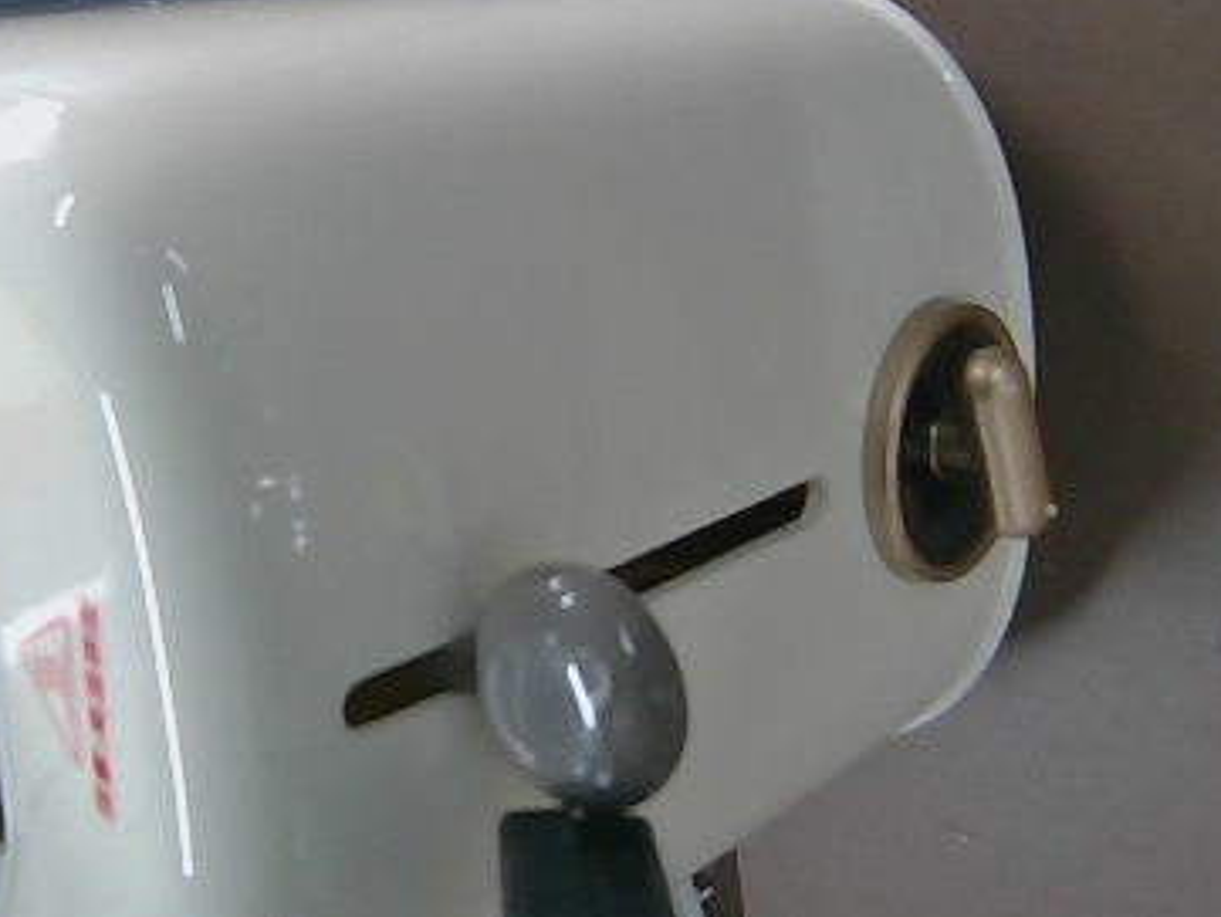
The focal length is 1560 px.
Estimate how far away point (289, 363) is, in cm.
15.5
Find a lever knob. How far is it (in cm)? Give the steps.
Location: (583, 685)
Edges: (511, 583), (652, 794)
Apparent span = √((652 - 511)² + (794 - 583)²) = 254 px
Actual span ≈ 2.5 cm
Depth = focal length × actual span / apparent span = 1560 × 2.5 / 254 = 15.4 cm
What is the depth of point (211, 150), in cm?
16.2
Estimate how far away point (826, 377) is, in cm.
20.2
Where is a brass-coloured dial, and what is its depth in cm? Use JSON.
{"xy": [965, 488], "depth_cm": 21.7}
